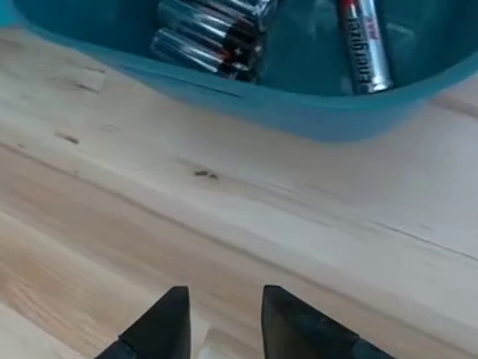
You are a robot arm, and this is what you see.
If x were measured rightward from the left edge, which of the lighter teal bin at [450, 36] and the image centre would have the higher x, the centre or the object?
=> the object
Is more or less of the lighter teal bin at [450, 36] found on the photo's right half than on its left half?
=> more
